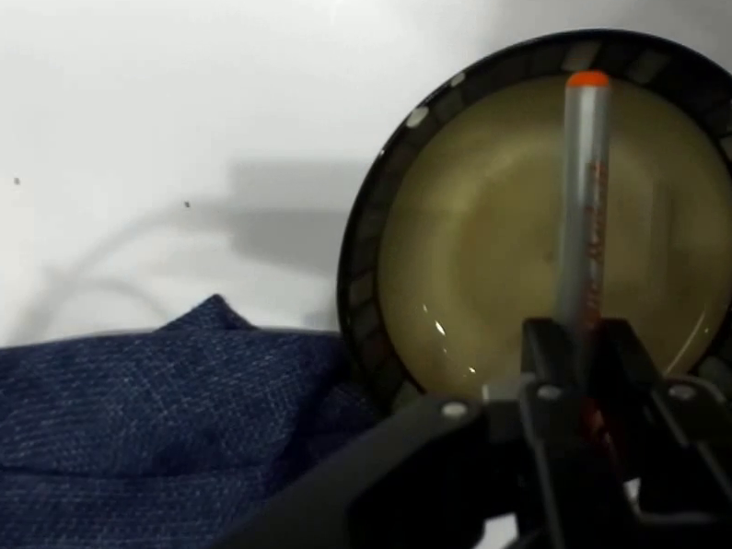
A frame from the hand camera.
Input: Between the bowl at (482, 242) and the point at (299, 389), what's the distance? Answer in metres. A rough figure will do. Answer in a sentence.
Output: In the real scene, the bowl at (482, 242) and the point at (299, 389) are separated by 0.11m, point to point.
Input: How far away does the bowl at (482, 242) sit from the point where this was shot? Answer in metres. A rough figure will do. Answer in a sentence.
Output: The z-distance from the camera to the bowl at (482, 242) is 0.31m.
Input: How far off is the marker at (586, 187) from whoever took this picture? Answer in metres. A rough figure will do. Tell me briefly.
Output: The depth of the marker at (586, 187) is 0.16m.
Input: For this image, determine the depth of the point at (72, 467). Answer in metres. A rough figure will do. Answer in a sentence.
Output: Seen from the camera, the point at (72, 467) lies at a depth of 0.32m.
